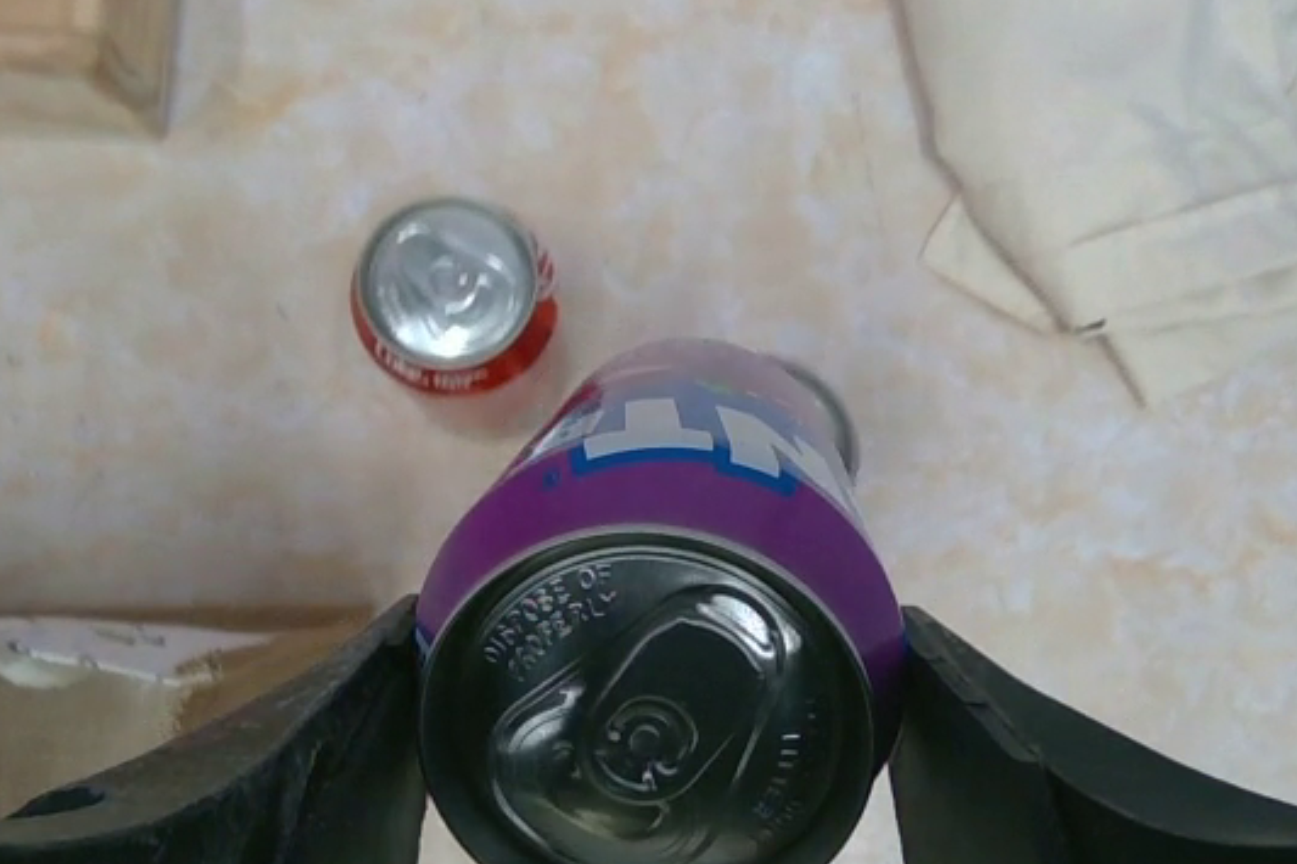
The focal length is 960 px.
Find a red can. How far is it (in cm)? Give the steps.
Pixel: (451, 281)
Opposite edges: (351, 296), (553, 296)
Size in pixels = 553 − 351 = 202 px
True size ≈ 6.0 cm
Distance from the camera = focal length × true size / size in pixels = 960 × 6.0 / 202 = 28.5 cm
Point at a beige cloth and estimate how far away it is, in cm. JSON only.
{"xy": [1132, 62], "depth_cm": 40.2}
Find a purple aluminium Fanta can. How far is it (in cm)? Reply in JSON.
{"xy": [663, 626], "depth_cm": 10.8}
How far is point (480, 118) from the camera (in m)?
0.41
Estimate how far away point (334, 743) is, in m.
0.10
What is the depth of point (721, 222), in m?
0.42
